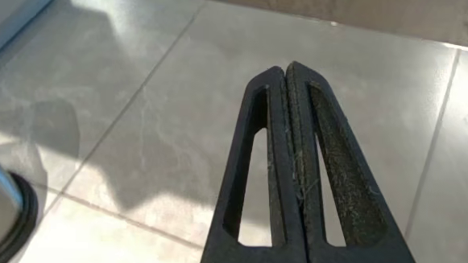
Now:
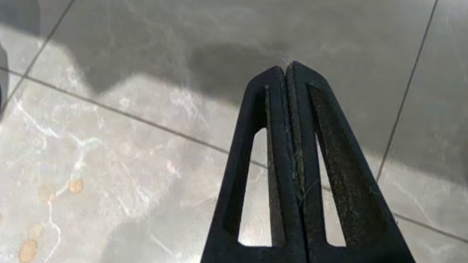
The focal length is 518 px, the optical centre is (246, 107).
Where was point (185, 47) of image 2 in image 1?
[209, 170]
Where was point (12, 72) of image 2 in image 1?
[50, 190]
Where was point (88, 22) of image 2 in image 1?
[122, 146]
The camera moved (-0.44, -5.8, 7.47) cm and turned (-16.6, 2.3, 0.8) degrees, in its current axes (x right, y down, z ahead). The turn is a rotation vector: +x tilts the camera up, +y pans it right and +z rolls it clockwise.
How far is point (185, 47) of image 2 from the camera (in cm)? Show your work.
In image 1: (209, 170)
Lens distortion: small
Corrected for the turn = (209, 170) rotated by (16.6, -2.3, -0.8) degrees = (187, 19)
Shift in y = 19 − 47 = -28 px
Pixels from centre = 19 − 107 = -88 px
Depth = (focal length × move down − pixels from centre × move ahead) ÷ shift = (518 × (-5.8) − (-88) × 7.47) ÷ (-28) = (-3004.4 − (-657.36)) ÷ (-28) = -2347.04 ÷ (-28) = 83.8 cm
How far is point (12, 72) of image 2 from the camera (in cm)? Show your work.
In image 1: (50, 190)
Lens distortion: small
Corrected for the turn = (50, 190) rotated by (16.6, -2.3, -0.8) degrees = (27, 42)
Shift in y = 42 − 72 = -30 px
Pixels from centre = 42 − 107 = -65 px
Depth = (focal length × move down − pixels from centre × move ahead) ÷ shift = (518 × (-5.8) − (-65) × 7.47) ÷ (-30) = (-3004.4 − (-485.55)) ÷ (-30) = -2518.85 ÷ (-30) = 84.0 cm
